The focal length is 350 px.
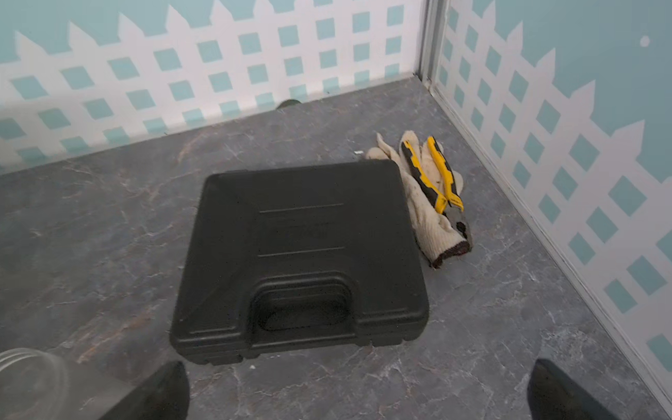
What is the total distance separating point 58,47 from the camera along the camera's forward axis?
1.549ft

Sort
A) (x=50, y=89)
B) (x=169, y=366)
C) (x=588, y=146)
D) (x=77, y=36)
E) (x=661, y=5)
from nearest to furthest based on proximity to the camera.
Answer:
(x=169, y=366) < (x=661, y=5) < (x=588, y=146) < (x=77, y=36) < (x=50, y=89)

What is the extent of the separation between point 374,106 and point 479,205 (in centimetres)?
23.5

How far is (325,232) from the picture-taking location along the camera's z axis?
359 mm

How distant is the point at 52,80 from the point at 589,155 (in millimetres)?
692

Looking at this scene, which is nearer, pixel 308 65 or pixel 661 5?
pixel 661 5

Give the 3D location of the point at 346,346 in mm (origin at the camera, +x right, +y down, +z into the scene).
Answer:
(12, 128, 359)

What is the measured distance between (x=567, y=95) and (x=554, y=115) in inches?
1.17

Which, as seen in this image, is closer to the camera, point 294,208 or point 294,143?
point 294,208

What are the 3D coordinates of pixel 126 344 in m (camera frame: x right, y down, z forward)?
(-0.212, 0.127, 0.378)

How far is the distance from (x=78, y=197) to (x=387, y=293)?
0.441 meters

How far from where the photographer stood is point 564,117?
377 mm

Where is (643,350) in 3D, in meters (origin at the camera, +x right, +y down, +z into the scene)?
(0.336, 0.142, 0.361)

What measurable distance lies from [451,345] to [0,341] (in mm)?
464

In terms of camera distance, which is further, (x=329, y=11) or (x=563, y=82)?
(x=329, y=11)

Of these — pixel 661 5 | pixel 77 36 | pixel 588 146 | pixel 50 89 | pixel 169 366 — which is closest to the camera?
pixel 169 366

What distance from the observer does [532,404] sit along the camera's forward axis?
0.307 ft

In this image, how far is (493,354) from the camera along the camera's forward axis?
0.343 metres

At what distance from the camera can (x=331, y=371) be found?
0.348m

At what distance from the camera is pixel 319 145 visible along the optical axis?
52.2 centimetres

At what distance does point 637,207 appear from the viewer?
0.321 meters

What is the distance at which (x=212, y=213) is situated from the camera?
0.380m

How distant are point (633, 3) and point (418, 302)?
30.7 cm
